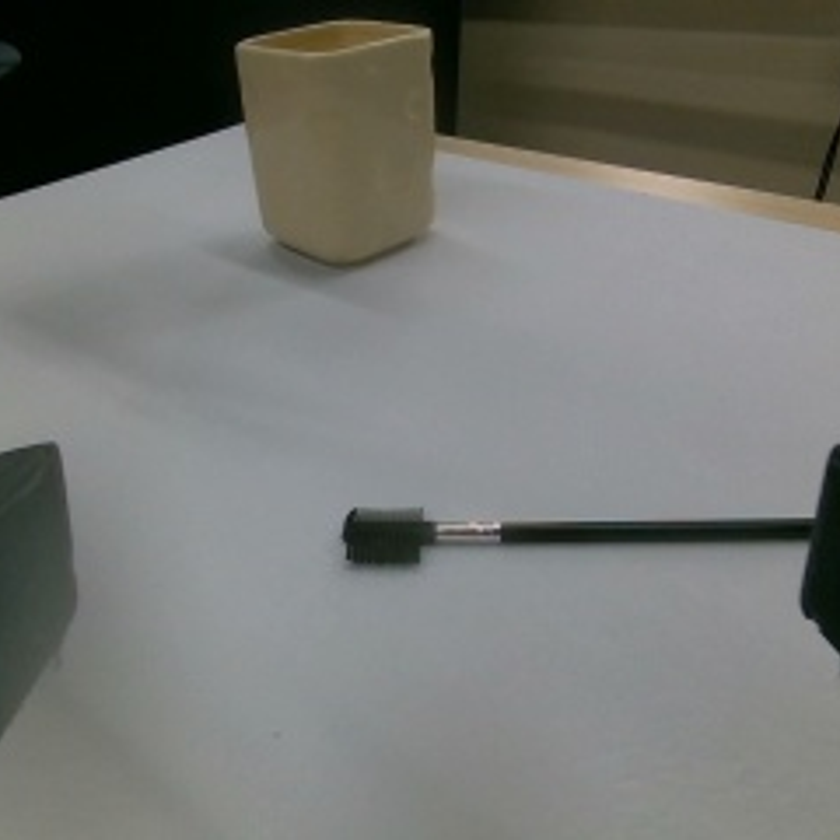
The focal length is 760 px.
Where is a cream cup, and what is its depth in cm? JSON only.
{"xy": [337, 138], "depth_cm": 37.2}
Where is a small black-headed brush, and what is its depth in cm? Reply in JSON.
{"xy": [572, 526], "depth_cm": 23.5}
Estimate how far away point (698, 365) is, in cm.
30.9
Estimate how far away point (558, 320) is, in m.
0.35
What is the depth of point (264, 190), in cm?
42.5
